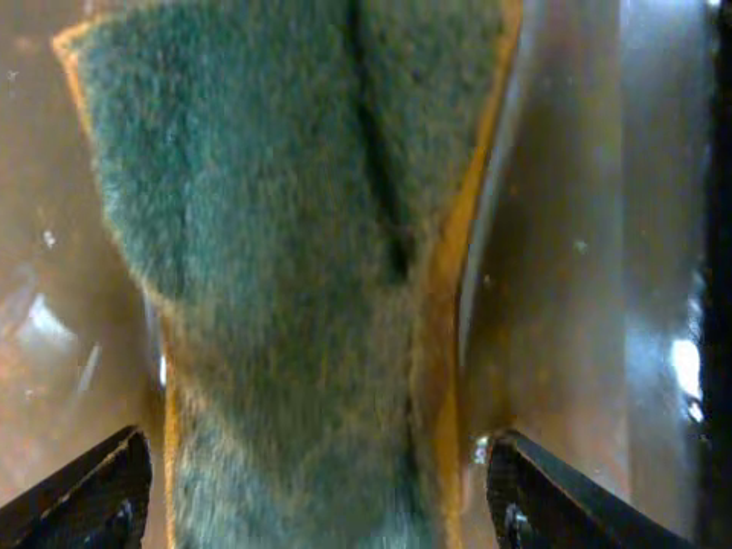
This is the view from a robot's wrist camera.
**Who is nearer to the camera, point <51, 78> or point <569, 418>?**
point <51, 78>

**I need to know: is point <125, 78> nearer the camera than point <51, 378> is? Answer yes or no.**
yes

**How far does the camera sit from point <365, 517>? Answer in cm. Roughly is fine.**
9 cm

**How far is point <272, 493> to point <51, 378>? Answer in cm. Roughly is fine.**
5 cm

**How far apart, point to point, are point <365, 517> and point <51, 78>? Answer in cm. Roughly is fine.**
9 cm

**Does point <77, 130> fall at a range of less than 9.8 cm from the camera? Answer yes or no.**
yes

